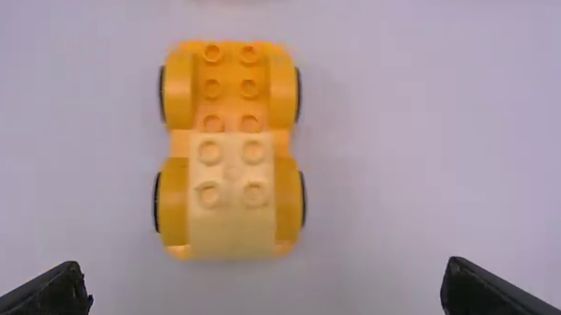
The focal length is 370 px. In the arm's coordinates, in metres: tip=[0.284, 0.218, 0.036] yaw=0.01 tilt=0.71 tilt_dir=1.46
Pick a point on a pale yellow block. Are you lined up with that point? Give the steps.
Pale yellow block: at (232, 198)
Going straight down, the gripper lands at: (248, 262)
Offset right in the image ~ -0.009 m
Offset up in the image ~ 0.025 m
Image right, in the arm's axes = (cos(yaw), sin(yaw)) = (cos(0.01), sin(0.01)) = (1.000, 0.010)
Image up, in the arm's axes = (-sin(yaw), cos(yaw)) = (-0.010, 1.000)
Move = offset right * image right + offset up * image up = -0.009 * (1.000, 0.010) + 0.025 * (-0.010, 1.000) = (-0.009, 0.025) m
Target = tip + move = (0.284, 0.218) + (-0.009, 0.025) = (0.275, 0.243) m
Length of the move = sqrt((-0.009)**2 + 0.025**2) = 0.027 m
Lined up (within 0.02 m)? 0.027 >= 0.02, so no
